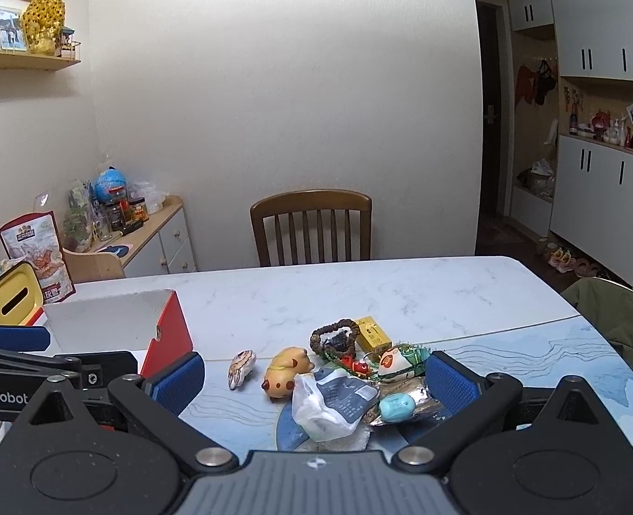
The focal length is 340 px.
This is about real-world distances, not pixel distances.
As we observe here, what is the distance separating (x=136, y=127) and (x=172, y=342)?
3.673 ft

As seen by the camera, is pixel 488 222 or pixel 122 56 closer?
pixel 122 56

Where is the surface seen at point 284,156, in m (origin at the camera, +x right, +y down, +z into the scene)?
(-0.124, -0.389, 1.289)

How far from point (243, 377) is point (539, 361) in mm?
433

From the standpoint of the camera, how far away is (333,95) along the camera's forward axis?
1205mm

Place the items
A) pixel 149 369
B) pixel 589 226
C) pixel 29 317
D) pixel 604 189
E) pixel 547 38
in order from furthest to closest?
pixel 547 38 → pixel 589 226 → pixel 604 189 → pixel 29 317 → pixel 149 369

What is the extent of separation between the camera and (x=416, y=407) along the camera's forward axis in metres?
0.342

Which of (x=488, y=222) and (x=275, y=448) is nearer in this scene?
(x=275, y=448)

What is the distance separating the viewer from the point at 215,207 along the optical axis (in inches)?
53.14

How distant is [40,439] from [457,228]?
1.573 m

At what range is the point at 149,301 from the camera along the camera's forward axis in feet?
1.594

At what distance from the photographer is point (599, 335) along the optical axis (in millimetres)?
442

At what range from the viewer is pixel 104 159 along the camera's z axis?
120.7 cm

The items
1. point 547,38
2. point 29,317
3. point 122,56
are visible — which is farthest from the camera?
point 547,38

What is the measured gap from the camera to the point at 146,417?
0.211 feet

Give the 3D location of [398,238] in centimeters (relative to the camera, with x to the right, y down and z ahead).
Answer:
(35.1, -8.3, 145.4)

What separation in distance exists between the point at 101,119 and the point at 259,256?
89.7 cm

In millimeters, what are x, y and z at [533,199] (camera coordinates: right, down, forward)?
(1843, -512, 2485)

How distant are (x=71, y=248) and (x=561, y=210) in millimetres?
2927

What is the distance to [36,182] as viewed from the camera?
0.797m

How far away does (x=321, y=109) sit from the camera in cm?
122.4

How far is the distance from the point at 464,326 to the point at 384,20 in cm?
117.0

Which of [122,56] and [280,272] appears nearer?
[280,272]
